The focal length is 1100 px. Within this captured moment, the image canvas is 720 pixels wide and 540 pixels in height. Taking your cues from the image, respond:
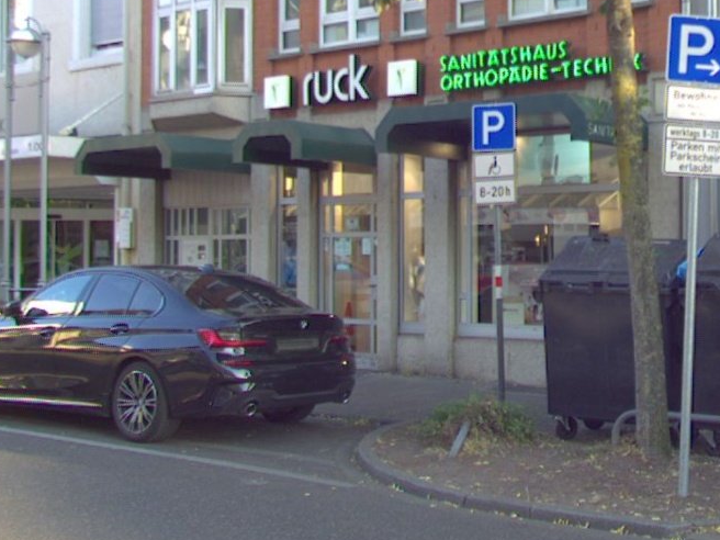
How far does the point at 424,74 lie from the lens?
13.1 m

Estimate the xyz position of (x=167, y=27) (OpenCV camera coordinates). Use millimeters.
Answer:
(-2749, -3431, 16450)

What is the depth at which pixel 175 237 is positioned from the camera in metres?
16.4

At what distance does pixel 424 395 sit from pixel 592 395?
351cm

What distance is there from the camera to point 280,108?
1448cm

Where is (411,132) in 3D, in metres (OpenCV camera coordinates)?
(0.58, -1.46, 12.00)

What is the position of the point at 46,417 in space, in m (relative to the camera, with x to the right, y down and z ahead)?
(-2.92, 1.35, 11.08)

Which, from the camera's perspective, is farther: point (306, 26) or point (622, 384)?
point (306, 26)

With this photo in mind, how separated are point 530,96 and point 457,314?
8.71 feet

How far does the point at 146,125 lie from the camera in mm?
16505

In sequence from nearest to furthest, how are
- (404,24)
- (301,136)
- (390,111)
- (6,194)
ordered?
(390,111) < (301,136) < (404,24) < (6,194)

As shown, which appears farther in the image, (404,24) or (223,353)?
(404,24)

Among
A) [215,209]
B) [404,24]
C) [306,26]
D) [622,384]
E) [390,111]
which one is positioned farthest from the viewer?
[215,209]

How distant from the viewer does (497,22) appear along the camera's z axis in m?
12.3

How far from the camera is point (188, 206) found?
16.1 meters

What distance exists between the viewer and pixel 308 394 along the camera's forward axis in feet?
30.5

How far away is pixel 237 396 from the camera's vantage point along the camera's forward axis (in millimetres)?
8769

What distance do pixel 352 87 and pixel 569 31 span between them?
3.04m

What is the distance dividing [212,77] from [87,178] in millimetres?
2919

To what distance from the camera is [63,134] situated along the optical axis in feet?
53.3

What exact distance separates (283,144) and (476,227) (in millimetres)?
2552

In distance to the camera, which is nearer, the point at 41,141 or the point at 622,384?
the point at 622,384

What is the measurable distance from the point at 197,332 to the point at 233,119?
6634 millimetres
